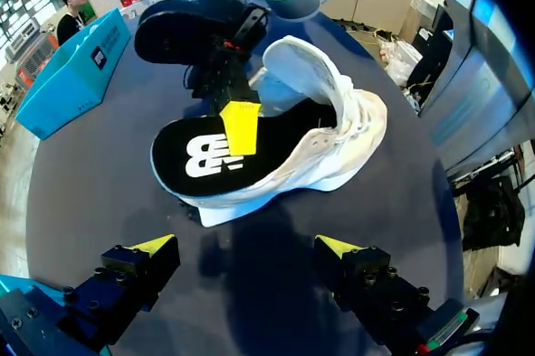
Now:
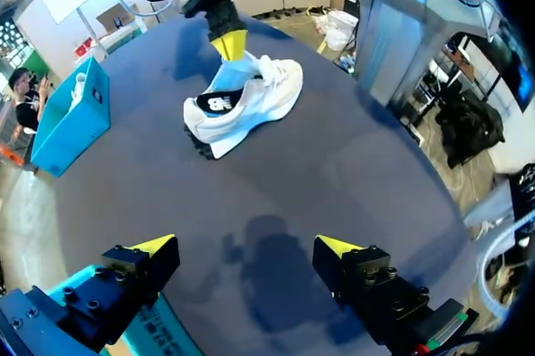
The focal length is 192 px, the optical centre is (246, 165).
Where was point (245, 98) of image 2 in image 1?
[290, 160]
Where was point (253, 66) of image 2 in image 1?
[320, 87]
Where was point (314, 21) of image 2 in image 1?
[380, 45]
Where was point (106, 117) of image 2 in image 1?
[100, 90]
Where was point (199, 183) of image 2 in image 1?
hidden
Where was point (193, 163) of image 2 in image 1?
[172, 214]
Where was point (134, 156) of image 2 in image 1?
[108, 161]
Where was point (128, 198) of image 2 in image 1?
[87, 215]
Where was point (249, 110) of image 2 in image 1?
[287, 181]
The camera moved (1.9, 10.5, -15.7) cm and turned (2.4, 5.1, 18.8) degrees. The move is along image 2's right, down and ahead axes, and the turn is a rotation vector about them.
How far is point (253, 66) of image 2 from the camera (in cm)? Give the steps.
In image 1: (320, 87)
Lens distortion: too large to triangulate
Estimated depth ≈ 31.7 cm
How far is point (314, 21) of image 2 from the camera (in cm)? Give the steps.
In image 1: (380, 45)
Lens distortion: too large to triangulate
Estimated depth ≈ 180.4 cm
